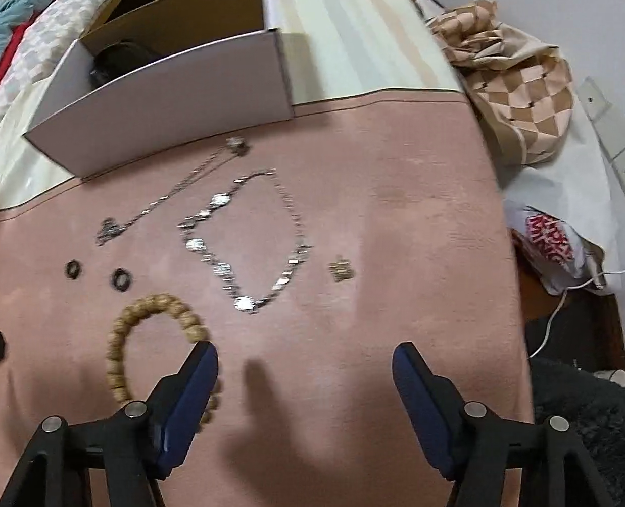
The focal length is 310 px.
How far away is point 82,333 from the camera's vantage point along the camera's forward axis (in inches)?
6.04

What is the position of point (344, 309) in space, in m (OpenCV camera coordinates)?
(0.015, 0.027, 0.148)

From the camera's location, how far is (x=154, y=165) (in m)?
0.19

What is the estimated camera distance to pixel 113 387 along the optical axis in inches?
5.56

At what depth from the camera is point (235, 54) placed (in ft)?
0.43

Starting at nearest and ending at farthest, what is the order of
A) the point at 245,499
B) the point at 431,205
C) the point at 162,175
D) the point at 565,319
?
the point at 245,499
the point at 431,205
the point at 162,175
the point at 565,319

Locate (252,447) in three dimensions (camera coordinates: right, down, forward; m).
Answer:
(-0.029, 0.095, 0.129)

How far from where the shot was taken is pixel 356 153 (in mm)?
176

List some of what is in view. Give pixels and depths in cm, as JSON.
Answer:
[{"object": "plastic bag", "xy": [554, 246], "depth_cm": 41.5}, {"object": "checkered cloth", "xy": [514, 90], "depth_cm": 47.3}]

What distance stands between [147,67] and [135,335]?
0.478ft

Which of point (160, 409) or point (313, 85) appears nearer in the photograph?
point (160, 409)

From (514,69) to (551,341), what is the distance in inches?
22.26

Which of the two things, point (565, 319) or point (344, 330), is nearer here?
point (344, 330)

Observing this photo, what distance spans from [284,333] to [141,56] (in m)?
0.25

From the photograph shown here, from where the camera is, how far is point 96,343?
151 millimetres

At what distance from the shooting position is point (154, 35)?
19.2cm

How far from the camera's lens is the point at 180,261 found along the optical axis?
163mm

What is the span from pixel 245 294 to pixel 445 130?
15.9cm
